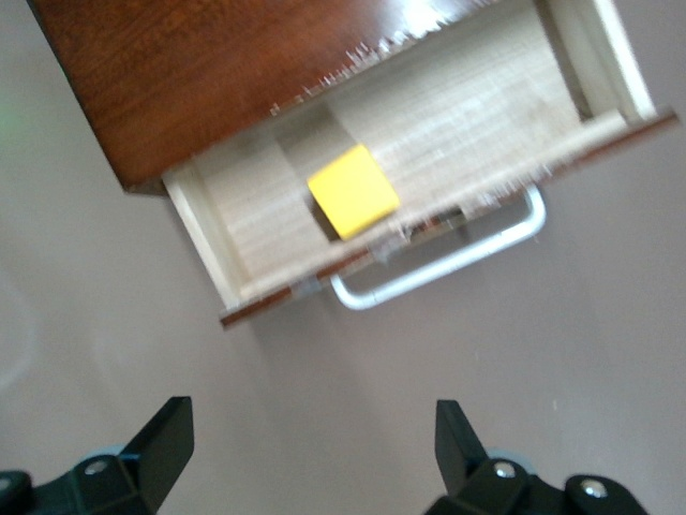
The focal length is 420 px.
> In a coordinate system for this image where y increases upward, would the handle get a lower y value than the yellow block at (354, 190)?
yes
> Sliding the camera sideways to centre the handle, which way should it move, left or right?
right
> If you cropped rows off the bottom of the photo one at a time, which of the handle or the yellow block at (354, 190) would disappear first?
the handle
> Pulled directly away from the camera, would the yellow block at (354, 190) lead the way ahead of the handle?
no
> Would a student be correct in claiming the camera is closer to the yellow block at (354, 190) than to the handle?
yes
